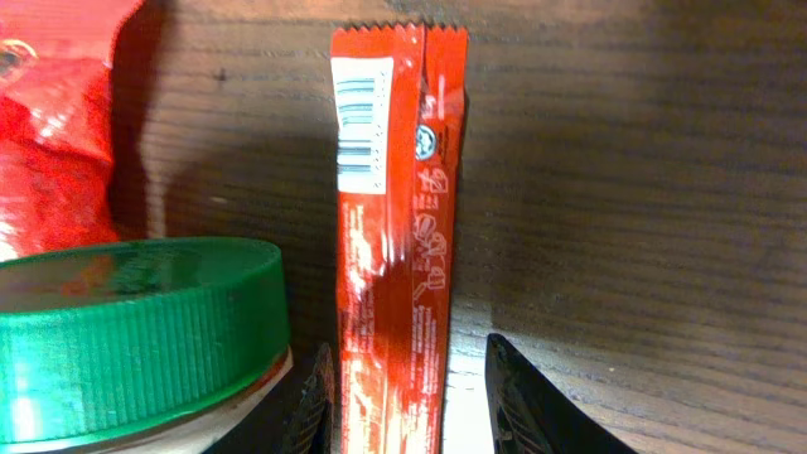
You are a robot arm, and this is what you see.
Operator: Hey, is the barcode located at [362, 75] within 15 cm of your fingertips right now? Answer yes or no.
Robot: Yes.
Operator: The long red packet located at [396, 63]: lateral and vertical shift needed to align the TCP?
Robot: 0.1 cm left; 6.6 cm up.
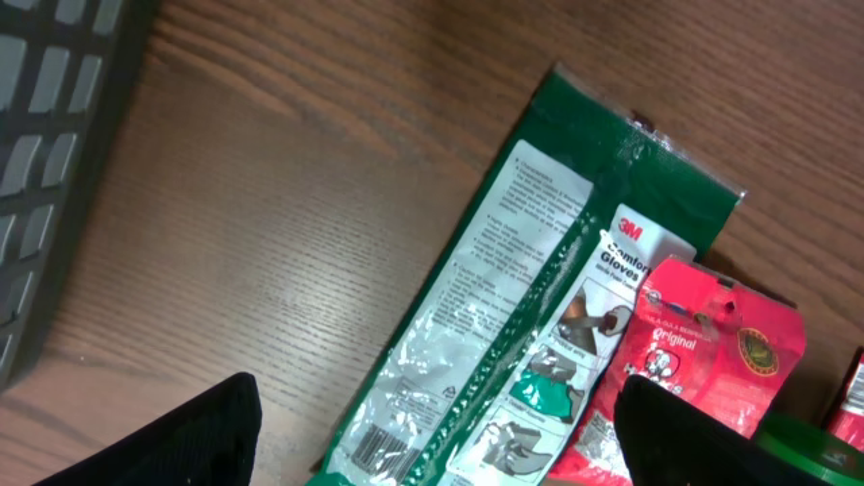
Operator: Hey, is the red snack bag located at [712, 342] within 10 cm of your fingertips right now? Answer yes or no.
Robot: No.
